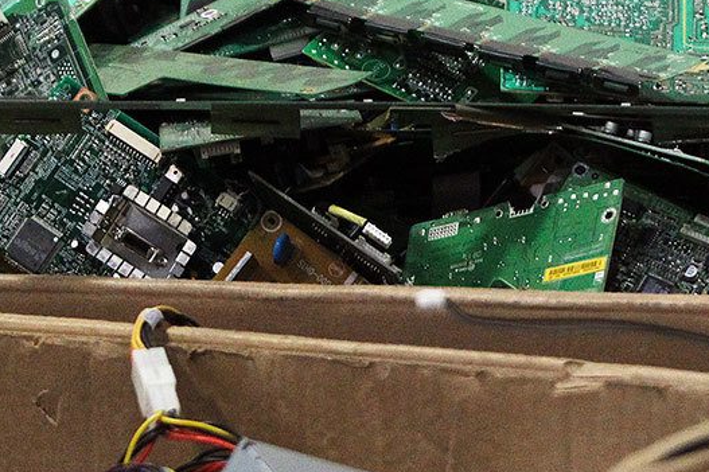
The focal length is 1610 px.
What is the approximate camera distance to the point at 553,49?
2.08 meters

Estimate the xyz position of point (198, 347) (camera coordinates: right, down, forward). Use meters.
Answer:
(-0.17, 0.13, 1.83)

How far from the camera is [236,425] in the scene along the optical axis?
1820 mm

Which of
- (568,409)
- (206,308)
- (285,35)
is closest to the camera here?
(568,409)

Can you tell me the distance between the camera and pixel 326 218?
229 centimetres

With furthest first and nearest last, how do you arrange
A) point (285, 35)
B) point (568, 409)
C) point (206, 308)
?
1. point (285, 35)
2. point (206, 308)
3. point (568, 409)

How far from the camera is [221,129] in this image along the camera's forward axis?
2.20m

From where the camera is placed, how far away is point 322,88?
219 centimetres

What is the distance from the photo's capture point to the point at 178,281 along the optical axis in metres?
2.08

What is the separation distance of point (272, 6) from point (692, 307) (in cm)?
88

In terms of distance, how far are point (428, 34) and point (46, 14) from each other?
0.57m

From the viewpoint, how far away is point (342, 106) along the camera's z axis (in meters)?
2.17

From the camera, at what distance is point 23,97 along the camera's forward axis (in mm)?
2238

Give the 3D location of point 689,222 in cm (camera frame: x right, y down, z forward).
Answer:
(46, -2, 216)

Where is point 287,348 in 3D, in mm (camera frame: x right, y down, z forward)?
(-73, 124, 1786)

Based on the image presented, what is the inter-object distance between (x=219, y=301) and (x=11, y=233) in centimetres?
36

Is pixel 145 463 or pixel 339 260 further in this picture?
pixel 339 260

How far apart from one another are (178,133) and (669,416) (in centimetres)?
92

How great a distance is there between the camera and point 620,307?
1.84 meters

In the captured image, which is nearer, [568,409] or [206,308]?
[568,409]

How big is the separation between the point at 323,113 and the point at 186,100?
21cm

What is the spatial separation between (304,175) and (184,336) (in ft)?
1.74

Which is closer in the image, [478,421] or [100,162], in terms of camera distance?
[478,421]
